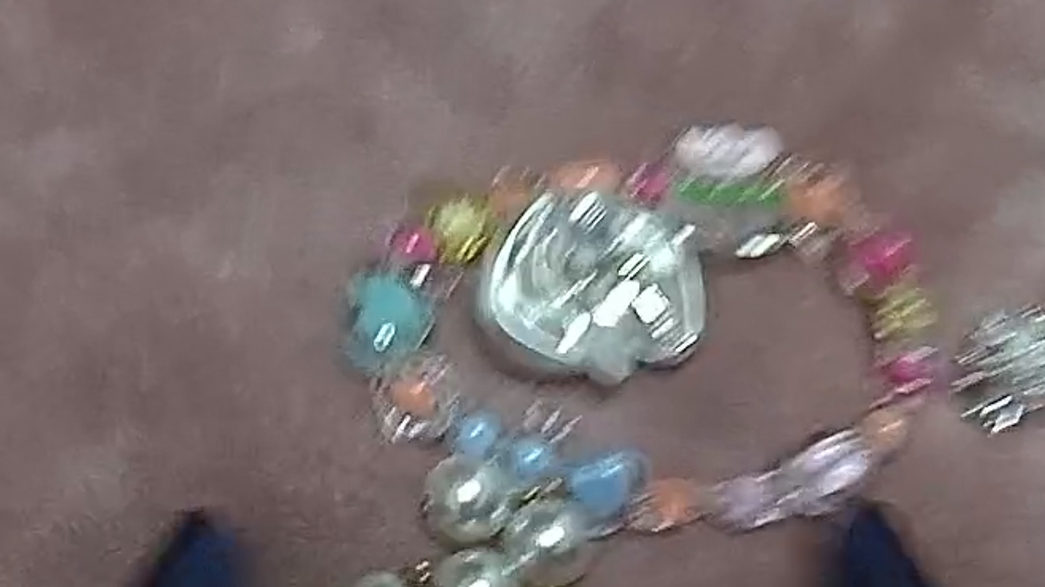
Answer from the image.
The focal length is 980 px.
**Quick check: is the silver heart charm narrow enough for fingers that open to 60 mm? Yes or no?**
yes

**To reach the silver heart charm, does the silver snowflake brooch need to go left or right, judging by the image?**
left

